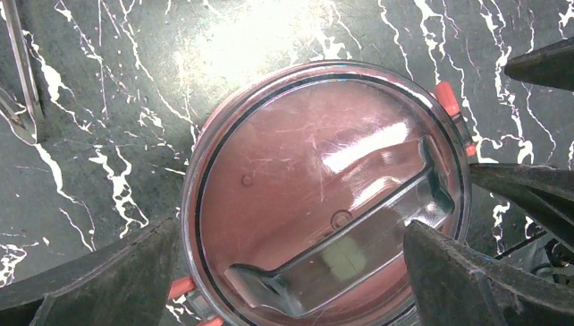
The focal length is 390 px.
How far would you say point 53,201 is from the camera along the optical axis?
327 millimetres

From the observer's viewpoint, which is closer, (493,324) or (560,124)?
(493,324)

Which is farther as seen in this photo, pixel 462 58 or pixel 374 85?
pixel 462 58

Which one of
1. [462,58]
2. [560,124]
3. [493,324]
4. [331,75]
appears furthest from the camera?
[560,124]

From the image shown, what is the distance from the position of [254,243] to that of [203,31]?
0.218 m

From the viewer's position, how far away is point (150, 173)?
0.338 m

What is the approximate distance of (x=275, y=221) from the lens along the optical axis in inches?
6.96

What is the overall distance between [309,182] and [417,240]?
6.2cm

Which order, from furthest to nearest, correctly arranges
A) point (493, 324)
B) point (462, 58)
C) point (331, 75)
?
point (462, 58) > point (331, 75) > point (493, 324)

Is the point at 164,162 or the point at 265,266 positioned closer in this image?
the point at 265,266

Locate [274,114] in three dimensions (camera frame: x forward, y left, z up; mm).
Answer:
(175, 5, 22)

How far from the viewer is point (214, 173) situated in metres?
0.175

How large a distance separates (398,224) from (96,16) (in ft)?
0.939

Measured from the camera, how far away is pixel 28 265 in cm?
33.1

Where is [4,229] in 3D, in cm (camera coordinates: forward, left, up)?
(32.3, 23.6, -5.6)

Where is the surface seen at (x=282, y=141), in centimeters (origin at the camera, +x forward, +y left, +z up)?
(17.8, 0.2, 1.0)

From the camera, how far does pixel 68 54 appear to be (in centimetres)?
31.2

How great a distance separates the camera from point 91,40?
1.029ft

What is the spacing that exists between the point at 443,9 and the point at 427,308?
12.87 inches

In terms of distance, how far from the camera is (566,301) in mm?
69

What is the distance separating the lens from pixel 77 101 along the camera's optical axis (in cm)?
31.8

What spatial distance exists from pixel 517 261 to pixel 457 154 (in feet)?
1.070
